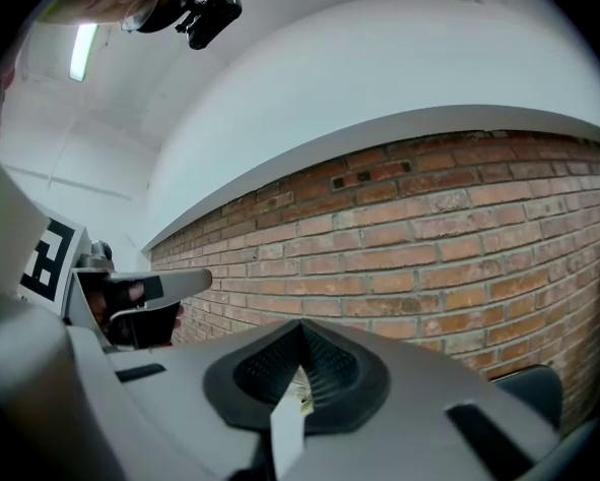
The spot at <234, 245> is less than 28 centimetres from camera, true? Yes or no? no
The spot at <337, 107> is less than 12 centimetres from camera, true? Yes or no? no
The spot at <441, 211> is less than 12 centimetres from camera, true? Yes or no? no
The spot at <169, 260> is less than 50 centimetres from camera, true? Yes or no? no
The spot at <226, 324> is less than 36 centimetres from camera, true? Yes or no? no
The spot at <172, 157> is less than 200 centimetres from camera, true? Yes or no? yes
